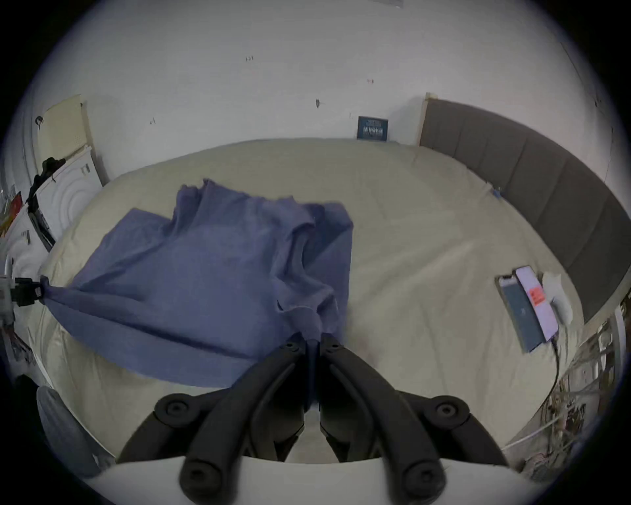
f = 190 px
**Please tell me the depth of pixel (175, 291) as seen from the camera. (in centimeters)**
17.8

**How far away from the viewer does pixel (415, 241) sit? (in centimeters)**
26.7

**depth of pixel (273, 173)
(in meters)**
0.434

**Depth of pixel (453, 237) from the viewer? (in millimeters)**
275

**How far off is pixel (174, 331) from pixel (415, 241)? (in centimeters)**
34.2

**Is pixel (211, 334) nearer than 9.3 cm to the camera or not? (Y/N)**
N

